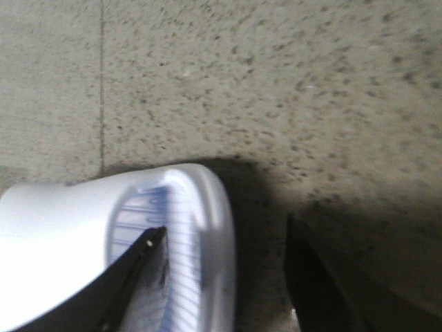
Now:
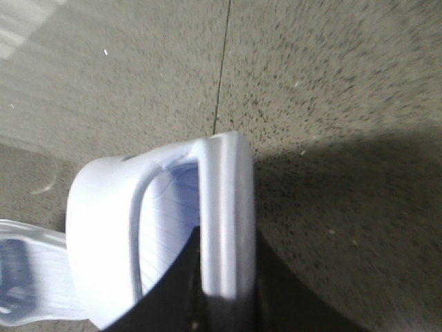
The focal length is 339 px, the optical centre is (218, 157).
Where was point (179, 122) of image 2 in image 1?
[61, 129]
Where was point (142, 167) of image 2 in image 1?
moved
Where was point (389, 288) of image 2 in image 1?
out of view
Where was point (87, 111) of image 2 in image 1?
out of view
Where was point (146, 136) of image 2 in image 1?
[29, 150]
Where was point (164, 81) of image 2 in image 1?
[41, 75]
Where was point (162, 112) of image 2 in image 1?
[42, 116]
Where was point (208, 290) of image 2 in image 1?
moved
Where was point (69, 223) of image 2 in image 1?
out of view
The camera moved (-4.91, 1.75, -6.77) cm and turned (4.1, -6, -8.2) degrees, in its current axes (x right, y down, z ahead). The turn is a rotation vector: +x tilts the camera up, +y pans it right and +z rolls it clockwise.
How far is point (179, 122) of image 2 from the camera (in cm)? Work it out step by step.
Match in image 1: (61, 129)
Lens distortion: small
With the camera's turn undone = (61, 129) rotated by (-4.1, 6, 8.2) degrees = (106, 135)
Shift in x = 106 - 179 = -73 px
Pixels from centre = 106 - 218 = -112 px
Depth = (focal length · move right - pixels from centre · move ahead) / shift = (339 · (-4.91) - (-112) · (-6.77)) / (-73) = (-1664.49 - 758.24) / (-73) = -2422.73 / (-73) = 33.2 cm
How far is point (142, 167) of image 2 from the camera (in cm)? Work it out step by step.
Match in image 1: it moved, so can't triangulate
Depth by eye ≈ 13.8 cm
